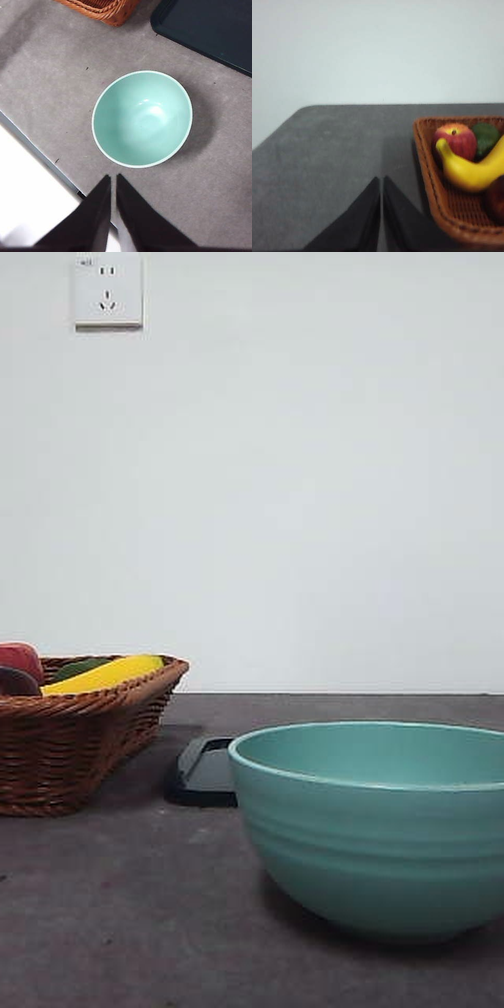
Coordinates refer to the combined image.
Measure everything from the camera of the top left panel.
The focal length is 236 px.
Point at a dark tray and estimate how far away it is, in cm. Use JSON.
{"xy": [223, 31], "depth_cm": 32.6}
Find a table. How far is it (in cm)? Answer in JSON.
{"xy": [45, 68], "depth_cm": 42.6}
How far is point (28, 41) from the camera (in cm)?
46.3
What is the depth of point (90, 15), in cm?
34.4
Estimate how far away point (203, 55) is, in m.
0.330
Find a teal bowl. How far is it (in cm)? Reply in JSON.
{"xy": [142, 119], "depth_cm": 32.9}
